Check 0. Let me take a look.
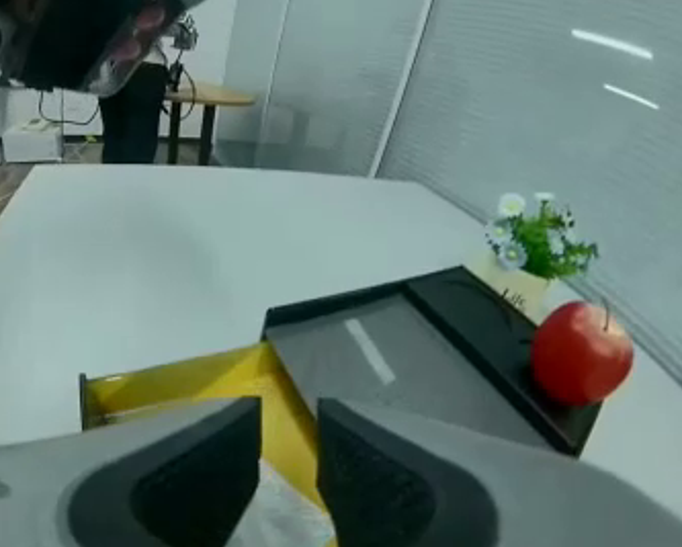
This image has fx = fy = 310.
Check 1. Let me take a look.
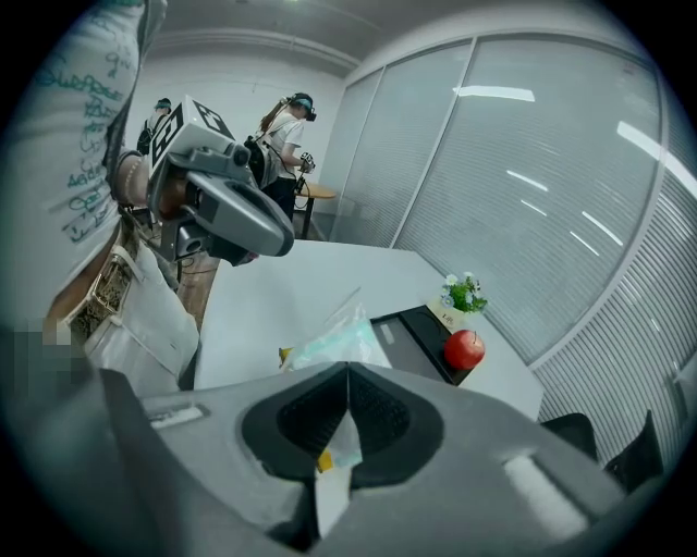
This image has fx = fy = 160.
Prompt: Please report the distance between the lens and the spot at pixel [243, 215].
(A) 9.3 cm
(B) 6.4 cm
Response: A

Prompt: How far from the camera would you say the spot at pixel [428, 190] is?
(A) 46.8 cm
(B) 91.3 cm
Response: B

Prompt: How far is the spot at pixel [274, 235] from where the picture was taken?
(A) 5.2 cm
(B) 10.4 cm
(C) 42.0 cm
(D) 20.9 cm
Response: B

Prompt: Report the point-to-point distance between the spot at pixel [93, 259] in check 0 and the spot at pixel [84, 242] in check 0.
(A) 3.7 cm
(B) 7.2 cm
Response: A

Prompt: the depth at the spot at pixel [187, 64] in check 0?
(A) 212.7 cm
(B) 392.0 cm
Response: A

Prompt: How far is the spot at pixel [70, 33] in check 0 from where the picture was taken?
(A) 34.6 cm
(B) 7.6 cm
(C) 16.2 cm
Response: B

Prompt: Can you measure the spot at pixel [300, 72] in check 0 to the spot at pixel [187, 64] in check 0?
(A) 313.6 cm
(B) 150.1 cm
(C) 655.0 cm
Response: B

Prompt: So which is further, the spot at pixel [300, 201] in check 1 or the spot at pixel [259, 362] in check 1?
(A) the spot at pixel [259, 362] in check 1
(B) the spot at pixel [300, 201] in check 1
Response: B

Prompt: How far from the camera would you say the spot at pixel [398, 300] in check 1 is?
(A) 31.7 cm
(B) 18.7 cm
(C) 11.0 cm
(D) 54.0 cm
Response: D

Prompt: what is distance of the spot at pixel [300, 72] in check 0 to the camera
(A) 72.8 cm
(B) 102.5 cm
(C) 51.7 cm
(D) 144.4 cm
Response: D

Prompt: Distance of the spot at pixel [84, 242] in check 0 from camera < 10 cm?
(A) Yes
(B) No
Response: B

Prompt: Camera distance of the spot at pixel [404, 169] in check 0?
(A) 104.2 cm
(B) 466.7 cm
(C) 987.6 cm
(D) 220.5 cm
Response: A

